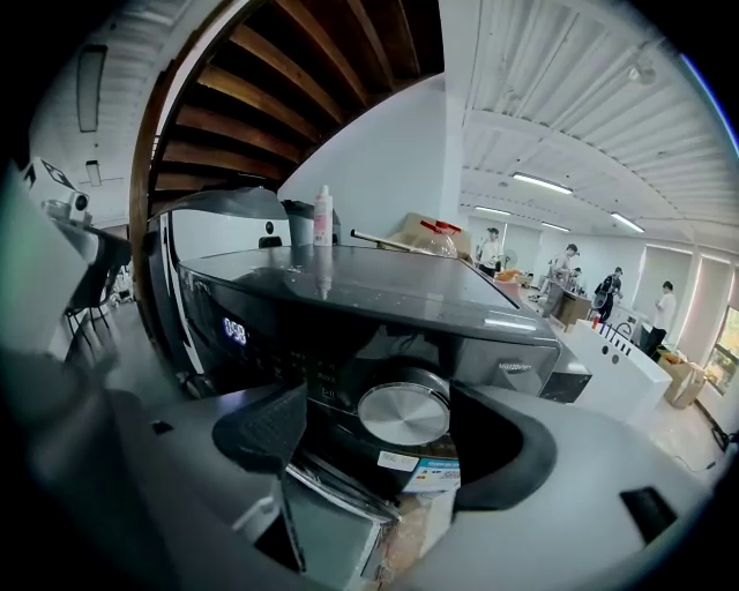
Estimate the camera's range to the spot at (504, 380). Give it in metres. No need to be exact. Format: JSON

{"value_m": 0.09}

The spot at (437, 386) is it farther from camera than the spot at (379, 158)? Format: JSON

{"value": false}

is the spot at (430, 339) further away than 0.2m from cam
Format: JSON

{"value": false}

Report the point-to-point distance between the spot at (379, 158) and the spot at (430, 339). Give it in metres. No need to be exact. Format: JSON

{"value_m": 1.72}

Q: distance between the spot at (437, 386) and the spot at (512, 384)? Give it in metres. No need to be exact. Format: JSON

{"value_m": 0.05}

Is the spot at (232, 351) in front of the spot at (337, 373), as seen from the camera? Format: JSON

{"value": false}

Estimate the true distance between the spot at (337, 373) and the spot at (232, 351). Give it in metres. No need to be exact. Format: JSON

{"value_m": 0.15}

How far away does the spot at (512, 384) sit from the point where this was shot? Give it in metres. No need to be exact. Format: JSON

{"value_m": 0.09}

